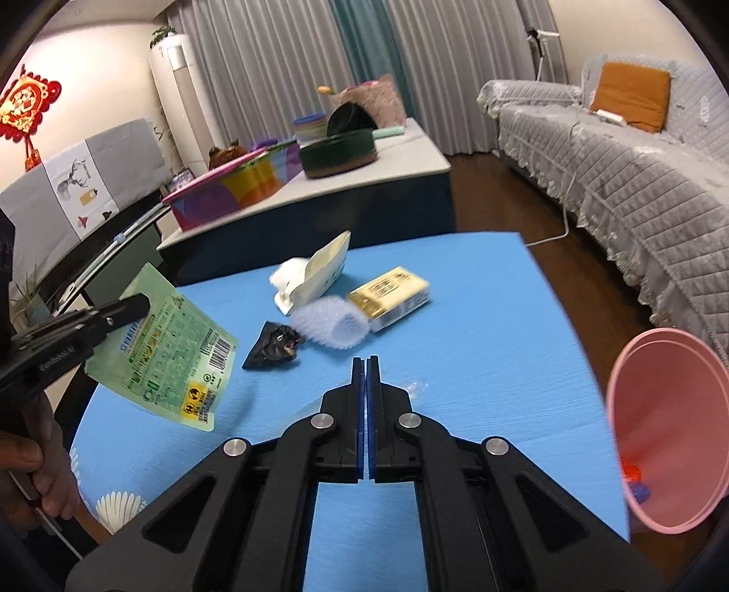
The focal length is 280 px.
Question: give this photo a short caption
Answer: a gripper reaches over a blue table scattered with wrappers and other small items in a living room.

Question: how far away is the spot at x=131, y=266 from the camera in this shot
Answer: Estimated at 1056mm.

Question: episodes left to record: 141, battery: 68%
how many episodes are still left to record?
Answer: 141 episodes

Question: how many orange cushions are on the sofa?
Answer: there's one orange cushion on the sofa.

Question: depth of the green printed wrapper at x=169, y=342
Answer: It's about 180mm away.

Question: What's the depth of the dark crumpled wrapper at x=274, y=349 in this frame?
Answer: I'd estimate 273mm.

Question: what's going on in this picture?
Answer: a black gripper is over a blue-covered table with a few bits of packaging on it, while another gripper at the left holds up a green printed wrapper, with a sofa and curtains behind.

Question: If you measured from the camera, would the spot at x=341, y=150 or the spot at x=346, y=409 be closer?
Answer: Looks like the spot at x=346, y=409.

